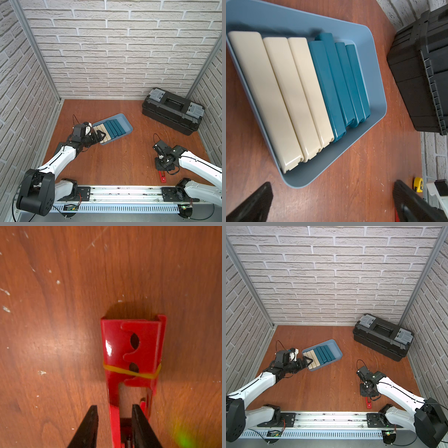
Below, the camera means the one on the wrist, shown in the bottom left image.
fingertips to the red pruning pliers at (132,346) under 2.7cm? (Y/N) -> N
